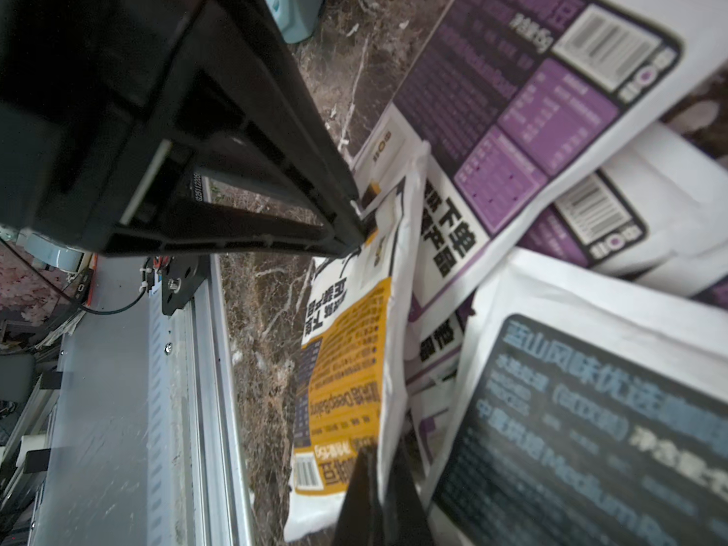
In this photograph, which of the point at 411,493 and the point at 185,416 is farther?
the point at 185,416

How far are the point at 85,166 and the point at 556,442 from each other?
11.8cm

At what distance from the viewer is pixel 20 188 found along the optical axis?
7.0 centimetres

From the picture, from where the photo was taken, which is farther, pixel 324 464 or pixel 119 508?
pixel 119 508

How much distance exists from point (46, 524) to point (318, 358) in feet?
1.932

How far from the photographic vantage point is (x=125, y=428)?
1.072 ft

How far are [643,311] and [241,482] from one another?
0.206 meters

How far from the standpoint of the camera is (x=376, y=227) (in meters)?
0.130

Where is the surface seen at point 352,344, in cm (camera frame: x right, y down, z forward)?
(-0.3, 2.3, 11.4)

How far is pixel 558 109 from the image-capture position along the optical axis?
8.7 cm

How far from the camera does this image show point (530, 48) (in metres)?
0.097

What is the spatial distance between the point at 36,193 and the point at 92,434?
451 millimetres

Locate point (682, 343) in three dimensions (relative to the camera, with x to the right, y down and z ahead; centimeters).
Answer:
(6.3, 1.3, 6.2)

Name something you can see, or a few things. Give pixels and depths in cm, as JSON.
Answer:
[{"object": "orange-label pouch", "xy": [343, 369], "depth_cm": 11.5}]

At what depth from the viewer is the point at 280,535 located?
0.160m

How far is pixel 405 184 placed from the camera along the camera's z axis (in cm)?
12.0

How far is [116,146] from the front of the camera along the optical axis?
2.87 inches

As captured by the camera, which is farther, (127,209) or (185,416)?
(185,416)
